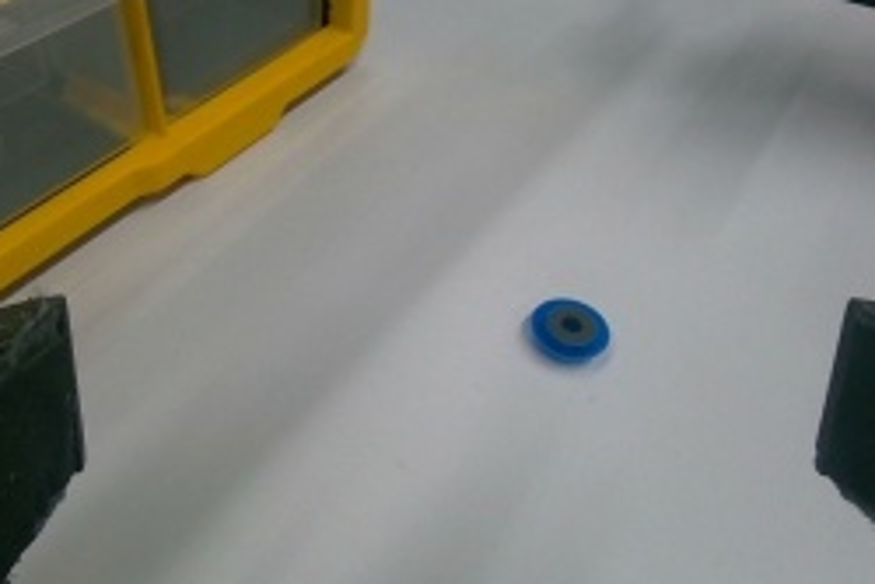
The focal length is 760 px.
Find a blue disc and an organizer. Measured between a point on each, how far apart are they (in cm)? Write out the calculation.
Blue disc: pixel (568, 326), depth ≈ 28.3 cm
Organizer: pixel (29, 68), depth ≈ 25.8 cm
Offset across the image ≈ 21.0 cm
Depth offset = 28.3 − 25.8 = 2.5 cm
Total distance = √(offset across the image² + depth offset²) = √(21.0² + 2.5²) = 21.1 cm
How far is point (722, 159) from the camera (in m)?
0.37
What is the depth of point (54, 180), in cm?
28.7
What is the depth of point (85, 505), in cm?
23.0
